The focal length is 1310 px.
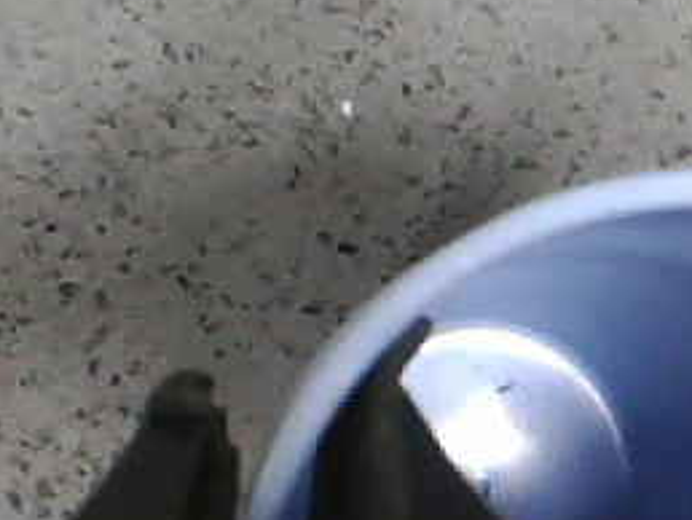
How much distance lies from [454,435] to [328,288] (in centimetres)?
3.4

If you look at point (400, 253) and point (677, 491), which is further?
point (400, 253)

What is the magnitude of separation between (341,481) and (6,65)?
0.129 meters

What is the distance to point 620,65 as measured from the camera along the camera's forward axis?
0.718ft

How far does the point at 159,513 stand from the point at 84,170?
0.411 feet

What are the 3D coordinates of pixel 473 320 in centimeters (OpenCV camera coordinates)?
(1.8, 0.8, 18.9)

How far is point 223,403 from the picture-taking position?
0.207 metres

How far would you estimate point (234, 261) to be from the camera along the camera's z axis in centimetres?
21.0

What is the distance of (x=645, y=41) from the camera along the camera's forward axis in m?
0.220

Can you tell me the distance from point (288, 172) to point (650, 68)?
63 millimetres

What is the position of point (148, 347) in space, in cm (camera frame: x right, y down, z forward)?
(-3.1, 1.4, 20.7)

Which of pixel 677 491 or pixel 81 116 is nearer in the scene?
pixel 677 491

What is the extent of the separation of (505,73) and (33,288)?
0.276 ft

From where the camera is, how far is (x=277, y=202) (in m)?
0.211

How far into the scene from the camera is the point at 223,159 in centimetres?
21.1

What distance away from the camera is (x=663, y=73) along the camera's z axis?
0.219m

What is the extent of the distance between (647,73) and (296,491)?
135 mm

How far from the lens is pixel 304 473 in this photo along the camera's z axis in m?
0.108

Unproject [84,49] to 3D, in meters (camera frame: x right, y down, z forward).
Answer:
(-0.043, -0.034, 0.211)

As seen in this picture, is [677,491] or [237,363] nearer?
[677,491]

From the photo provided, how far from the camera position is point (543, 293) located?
0.172m
